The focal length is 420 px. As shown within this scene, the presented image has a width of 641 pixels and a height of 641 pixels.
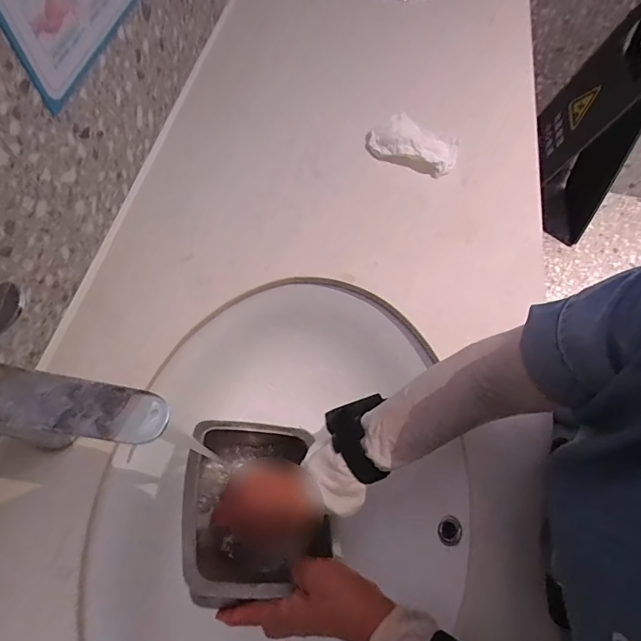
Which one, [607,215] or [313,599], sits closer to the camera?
[313,599]

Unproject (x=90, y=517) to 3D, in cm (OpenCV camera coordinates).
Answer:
(-23.7, 20.4, 43.6)

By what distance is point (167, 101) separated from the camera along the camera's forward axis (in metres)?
0.655

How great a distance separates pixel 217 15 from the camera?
2.564 feet

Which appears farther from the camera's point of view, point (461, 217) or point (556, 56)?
point (556, 56)

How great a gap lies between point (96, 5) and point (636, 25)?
1.462 m

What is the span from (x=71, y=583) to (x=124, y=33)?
2.014 ft

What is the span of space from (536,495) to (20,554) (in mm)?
518

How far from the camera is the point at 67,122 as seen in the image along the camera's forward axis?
0.456 meters

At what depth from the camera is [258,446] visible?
0.543 metres

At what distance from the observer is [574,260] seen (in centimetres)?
152.1

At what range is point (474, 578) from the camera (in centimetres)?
44.7

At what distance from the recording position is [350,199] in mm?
636

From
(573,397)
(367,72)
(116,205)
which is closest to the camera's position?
(573,397)

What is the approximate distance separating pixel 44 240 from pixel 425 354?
461mm

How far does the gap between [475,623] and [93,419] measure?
16.51 inches

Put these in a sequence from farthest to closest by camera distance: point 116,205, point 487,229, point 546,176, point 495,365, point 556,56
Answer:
point 546,176 → point 556,56 → point 487,229 → point 116,205 → point 495,365

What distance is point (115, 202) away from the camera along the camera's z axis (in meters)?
0.567

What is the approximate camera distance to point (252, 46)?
1105mm

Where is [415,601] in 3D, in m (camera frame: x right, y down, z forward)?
(0.102, 0.301, 0.453)

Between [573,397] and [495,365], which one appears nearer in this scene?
[573,397]

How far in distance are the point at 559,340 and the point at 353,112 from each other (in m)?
1.248

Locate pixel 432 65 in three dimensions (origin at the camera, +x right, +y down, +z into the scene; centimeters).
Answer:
(28.6, -65.2, 108.1)
